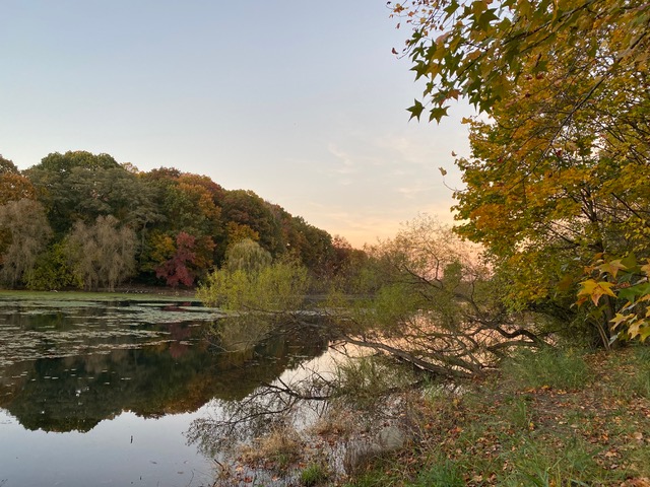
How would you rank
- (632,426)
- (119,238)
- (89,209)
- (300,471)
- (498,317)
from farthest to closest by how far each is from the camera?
(89,209)
(119,238)
(498,317)
(300,471)
(632,426)

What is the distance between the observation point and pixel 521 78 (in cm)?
925

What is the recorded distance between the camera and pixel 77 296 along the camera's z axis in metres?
39.4

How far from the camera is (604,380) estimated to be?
802 centimetres

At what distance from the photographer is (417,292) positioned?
13.1m

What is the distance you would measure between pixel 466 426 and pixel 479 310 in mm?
6652

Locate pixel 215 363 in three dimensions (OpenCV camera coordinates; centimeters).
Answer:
(-375, 413, 1587)

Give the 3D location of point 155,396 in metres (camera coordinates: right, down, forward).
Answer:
(-4.48, 4.05, 12.24)

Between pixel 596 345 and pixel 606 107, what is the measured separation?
24.5 feet

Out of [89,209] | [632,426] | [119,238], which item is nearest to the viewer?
[632,426]

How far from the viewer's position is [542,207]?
9375 millimetres

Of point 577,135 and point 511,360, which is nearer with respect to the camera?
point 577,135

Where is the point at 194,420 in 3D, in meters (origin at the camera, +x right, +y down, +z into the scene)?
(-2.92, 3.97, 10.34)

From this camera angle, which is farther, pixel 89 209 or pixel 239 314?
pixel 89 209

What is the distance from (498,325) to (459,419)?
6430mm

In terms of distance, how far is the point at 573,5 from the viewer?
2670 millimetres

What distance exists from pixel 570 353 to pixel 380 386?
427cm

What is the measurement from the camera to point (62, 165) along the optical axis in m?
55.0

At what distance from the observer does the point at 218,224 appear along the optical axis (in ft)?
190

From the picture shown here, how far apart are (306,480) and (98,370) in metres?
9.71

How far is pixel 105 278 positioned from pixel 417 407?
42568mm

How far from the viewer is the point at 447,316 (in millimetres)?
12617

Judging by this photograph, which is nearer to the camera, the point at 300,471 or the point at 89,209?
the point at 300,471
